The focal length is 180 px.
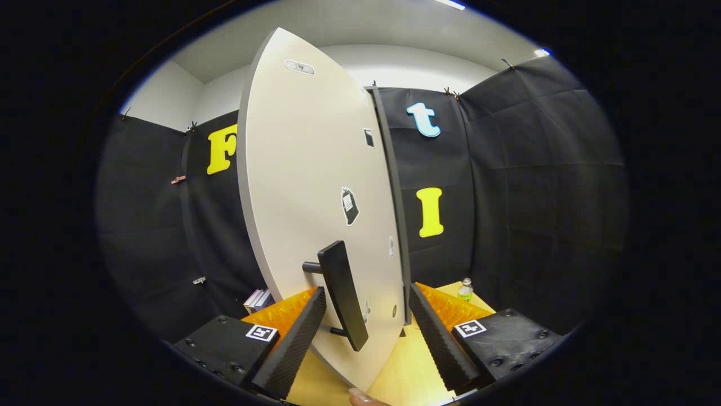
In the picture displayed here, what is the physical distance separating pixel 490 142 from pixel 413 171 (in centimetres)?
52.2

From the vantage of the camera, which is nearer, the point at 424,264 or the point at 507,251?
the point at 507,251

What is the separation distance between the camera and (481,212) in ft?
3.294

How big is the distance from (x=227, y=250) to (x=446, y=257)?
129.1 centimetres

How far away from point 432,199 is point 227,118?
130.1 centimetres

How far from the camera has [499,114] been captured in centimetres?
67.6

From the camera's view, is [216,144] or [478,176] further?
[478,176]

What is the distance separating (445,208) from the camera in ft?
3.409

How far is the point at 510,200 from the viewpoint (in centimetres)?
77.1

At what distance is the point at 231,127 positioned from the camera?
2.226ft

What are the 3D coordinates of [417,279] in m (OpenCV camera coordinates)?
(0.337, 0.513, 1.091)

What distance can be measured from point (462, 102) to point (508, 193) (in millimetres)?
767

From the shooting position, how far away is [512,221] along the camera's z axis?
2.532 feet

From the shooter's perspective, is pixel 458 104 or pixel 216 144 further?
pixel 458 104

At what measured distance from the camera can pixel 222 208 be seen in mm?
712

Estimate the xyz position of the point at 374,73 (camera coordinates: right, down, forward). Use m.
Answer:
(0.065, -1.043, 0.900)

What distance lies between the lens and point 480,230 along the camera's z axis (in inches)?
40.37
